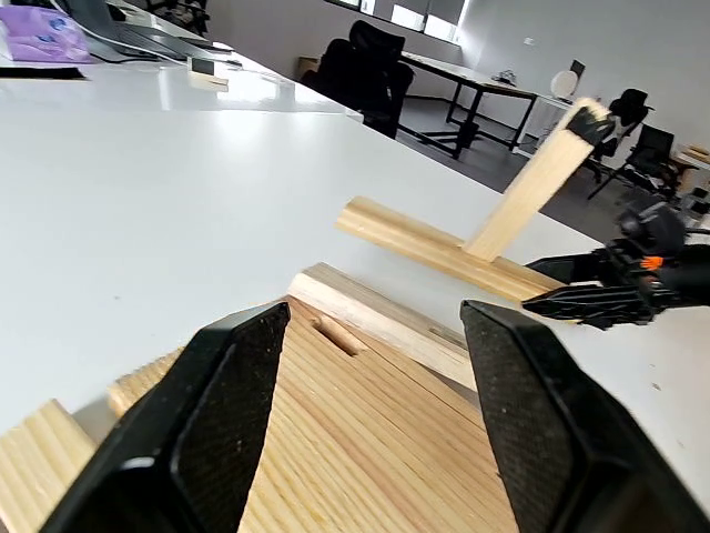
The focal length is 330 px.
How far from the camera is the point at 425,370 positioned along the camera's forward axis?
22.5cm

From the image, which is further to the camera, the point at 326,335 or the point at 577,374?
the point at 326,335

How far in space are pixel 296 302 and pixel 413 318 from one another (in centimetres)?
8.5

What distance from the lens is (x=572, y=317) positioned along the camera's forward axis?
277 millimetres

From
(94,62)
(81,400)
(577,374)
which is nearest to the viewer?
(577,374)

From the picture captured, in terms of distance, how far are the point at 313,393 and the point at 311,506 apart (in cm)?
5.6

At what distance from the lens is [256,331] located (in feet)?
0.259

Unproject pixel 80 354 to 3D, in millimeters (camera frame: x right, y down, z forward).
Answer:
(-162, 38, 191)

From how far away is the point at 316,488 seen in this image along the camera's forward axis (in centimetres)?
14.8

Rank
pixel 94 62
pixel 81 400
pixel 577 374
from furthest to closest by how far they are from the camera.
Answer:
pixel 94 62 > pixel 81 400 > pixel 577 374

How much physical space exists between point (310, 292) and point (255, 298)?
53 mm

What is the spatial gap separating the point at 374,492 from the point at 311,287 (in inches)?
5.17

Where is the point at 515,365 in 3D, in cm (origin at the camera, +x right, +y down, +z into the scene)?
(3.0, 1.6, 6.8)

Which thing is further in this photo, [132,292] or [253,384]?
[132,292]

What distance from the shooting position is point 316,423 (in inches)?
6.78

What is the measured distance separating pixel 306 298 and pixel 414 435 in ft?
0.374

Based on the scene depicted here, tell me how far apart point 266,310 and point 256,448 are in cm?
3.2

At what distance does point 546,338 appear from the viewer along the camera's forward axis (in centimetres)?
6.8

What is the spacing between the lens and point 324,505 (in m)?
0.144

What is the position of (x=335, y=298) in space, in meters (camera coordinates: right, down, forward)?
(-0.020, 0.007, 0.232)

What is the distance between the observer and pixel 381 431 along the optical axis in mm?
178

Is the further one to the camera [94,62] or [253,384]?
[94,62]

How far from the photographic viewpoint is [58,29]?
0.506 meters
